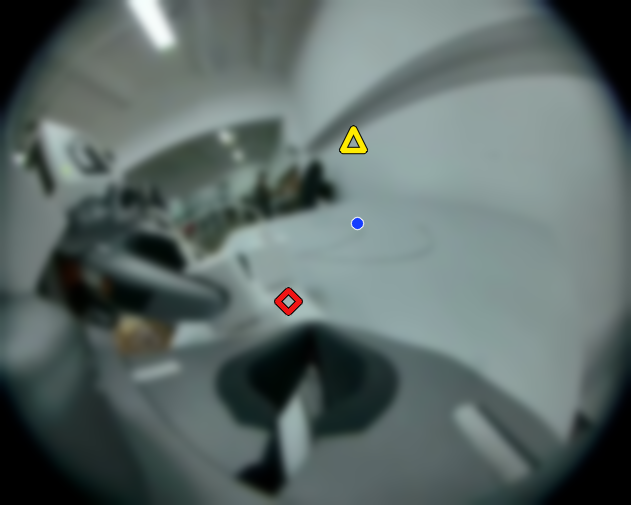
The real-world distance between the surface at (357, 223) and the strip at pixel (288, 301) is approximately 0.381m.
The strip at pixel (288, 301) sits 0.158m from the camera.
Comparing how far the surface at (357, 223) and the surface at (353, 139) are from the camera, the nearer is the surface at (357, 223).
